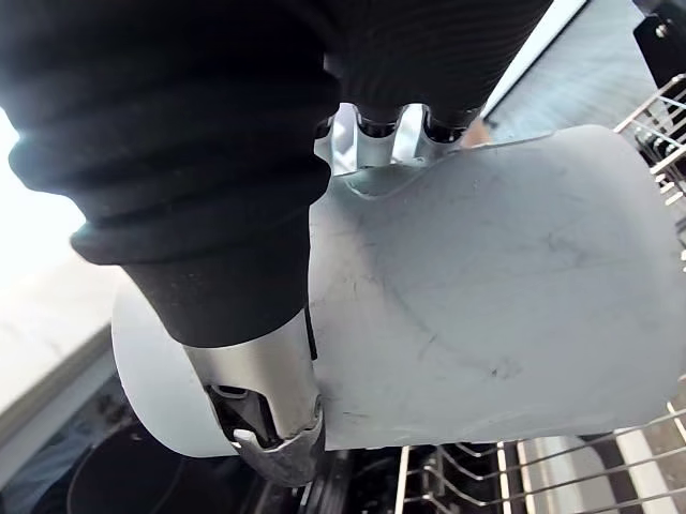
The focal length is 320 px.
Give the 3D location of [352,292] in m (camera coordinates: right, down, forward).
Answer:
(0.005, 0.006, 0.085)

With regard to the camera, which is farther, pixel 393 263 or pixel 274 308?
pixel 393 263

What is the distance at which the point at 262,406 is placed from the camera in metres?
0.067

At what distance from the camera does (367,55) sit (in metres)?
0.065

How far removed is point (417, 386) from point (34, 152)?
0.091 m

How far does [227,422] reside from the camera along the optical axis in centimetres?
6.8

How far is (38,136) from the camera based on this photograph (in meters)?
0.044

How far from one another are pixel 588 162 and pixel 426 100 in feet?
0.148

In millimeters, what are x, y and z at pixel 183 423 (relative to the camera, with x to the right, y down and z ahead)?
(-47, 49, 102)

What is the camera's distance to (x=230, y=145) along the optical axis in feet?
0.152

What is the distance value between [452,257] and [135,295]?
9.5 centimetres

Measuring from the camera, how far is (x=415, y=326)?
3.34 inches

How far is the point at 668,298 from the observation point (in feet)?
0.269

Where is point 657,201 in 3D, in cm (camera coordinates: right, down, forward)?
(8.6, -1.8, 8.6)

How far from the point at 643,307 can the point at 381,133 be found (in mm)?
90

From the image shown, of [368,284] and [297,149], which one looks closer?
[297,149]

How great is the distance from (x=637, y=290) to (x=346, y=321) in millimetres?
74

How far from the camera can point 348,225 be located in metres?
0.087

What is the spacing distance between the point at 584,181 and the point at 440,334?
0.052m

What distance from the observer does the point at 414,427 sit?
0.302ft

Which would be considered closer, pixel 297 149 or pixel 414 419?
pixel 297 149
